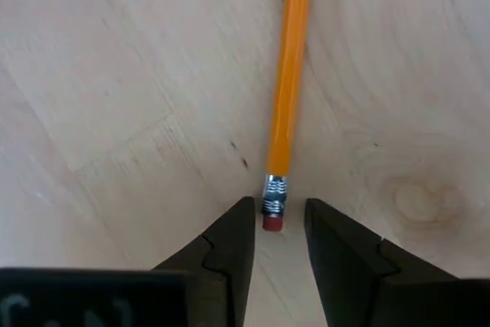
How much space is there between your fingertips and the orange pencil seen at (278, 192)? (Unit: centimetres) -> 1.6
